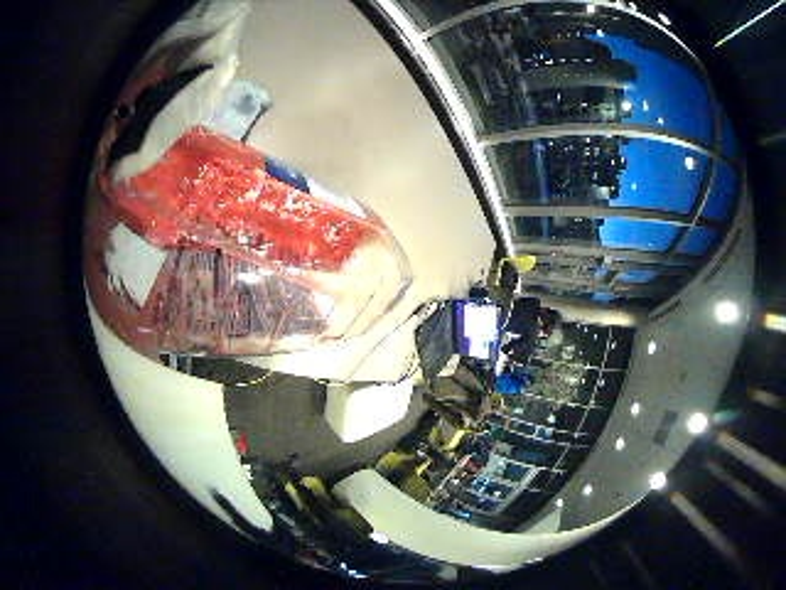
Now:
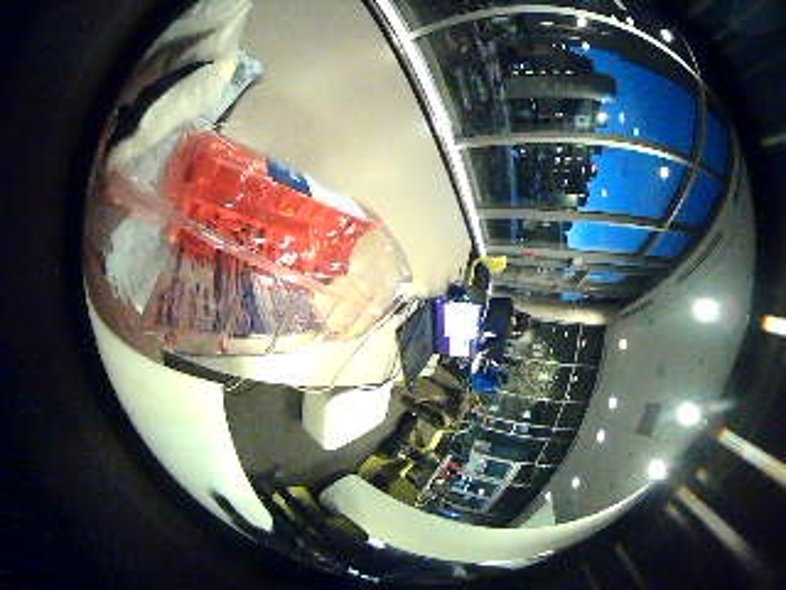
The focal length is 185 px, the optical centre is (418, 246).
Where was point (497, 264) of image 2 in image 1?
[524, 263]
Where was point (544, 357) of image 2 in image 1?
[572, 360]
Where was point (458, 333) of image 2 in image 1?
[477, 334]
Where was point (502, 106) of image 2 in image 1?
[524, 100]
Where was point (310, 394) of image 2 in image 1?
[331, 387]
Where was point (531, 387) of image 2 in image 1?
[558, 390]
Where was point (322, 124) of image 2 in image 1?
[335, 134]
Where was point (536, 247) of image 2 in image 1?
[568, 244]
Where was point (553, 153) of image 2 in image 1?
[582, 145]
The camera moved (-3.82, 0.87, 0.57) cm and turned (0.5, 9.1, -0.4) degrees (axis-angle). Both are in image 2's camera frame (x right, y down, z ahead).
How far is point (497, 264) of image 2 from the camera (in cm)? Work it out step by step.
In image 1: (524, 263)
Lens distortion: too large to triangulate
Estimated depth ≈ 267.2 cm
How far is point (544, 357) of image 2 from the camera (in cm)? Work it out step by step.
In image 1: (572, 360)
Lens distortion: too large to triangulate
Estimated depth ≈ 467.6 cm
